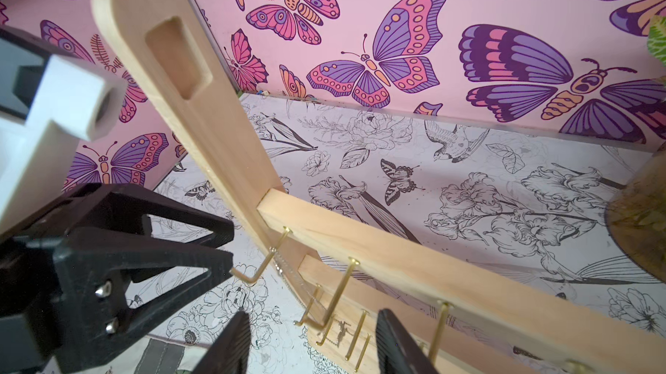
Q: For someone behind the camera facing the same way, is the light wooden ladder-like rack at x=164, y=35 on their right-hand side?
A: no
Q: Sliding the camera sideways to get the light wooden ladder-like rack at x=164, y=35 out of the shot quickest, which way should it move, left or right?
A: right
